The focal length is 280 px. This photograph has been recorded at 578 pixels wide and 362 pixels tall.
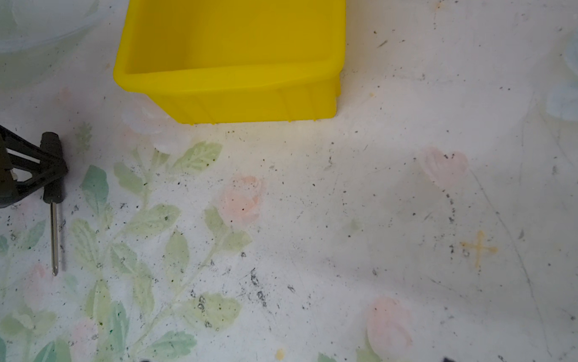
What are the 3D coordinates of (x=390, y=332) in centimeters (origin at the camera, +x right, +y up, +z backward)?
(7.7, -10.7, -20.3)

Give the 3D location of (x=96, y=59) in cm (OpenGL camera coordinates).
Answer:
(-22.3, 12.9, -35.1)

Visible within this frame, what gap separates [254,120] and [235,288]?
0.472ft

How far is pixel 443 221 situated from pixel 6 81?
1.700ft

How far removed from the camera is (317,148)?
258 millimetres

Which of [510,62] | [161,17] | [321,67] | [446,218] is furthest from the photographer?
[161,17]

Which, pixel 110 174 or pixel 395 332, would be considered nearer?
pixel 395 332

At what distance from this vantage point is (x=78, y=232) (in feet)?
0.950

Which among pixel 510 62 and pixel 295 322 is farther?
pixel 510 62

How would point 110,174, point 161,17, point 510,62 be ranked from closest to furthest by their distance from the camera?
point 510,62 → point 161,17 → point 110,174

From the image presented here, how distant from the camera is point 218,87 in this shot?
209mm

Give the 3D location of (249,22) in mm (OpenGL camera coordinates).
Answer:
(-41, 151, -313)

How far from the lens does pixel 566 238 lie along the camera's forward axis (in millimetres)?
196

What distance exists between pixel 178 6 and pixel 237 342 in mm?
300

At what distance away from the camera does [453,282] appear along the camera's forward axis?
0.667 ft

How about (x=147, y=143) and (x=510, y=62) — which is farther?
(x=147, y=143)

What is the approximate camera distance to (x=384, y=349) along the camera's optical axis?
200 millimetres

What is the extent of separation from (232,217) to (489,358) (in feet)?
0.727

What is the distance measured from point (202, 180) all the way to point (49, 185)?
0.165 metres

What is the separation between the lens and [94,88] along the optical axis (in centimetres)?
33.9

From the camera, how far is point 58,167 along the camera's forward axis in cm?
30.4

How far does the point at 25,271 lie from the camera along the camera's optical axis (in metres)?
0.291

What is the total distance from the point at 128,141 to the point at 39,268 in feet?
0.487
